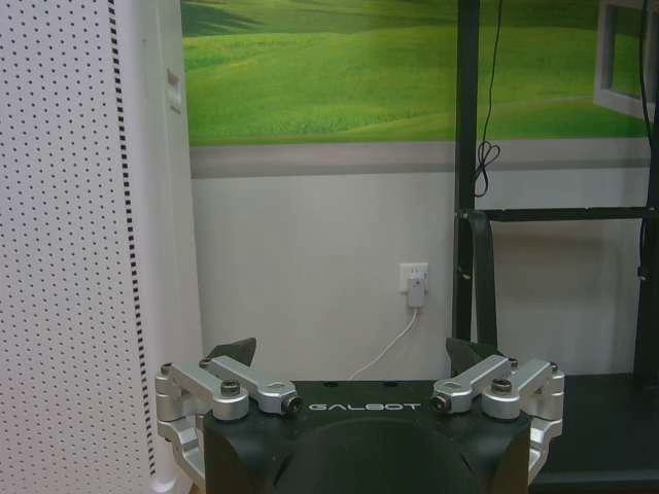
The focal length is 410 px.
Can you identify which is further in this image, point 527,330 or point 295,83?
point 527,330

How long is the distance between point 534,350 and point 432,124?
74.8cm

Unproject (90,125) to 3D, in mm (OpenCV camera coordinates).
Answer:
(-362, -192, 607)

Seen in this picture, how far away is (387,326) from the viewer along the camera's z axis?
1195 mm

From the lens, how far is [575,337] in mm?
1233

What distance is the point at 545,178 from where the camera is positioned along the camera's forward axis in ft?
3.804

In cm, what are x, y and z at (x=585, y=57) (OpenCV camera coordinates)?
(70.9, -54.3, 111.6)

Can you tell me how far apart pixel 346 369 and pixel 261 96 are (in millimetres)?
813

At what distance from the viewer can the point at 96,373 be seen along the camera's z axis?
2.167ft

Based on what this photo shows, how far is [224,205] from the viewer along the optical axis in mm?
1119

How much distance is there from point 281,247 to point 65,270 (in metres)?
0.584

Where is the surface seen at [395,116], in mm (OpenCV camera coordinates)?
(180, -372, 1110)

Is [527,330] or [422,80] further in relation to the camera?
[527,330]

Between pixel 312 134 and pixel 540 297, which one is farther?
pixel 540 297

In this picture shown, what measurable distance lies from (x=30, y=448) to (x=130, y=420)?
0.558ft

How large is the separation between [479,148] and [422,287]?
0.420 m

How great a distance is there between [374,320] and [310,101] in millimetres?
642

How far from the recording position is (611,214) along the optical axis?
34.37 inches

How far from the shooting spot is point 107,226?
62.9 centimetres

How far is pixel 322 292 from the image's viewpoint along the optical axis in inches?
46.07

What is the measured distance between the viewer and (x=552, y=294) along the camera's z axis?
1.210 metres
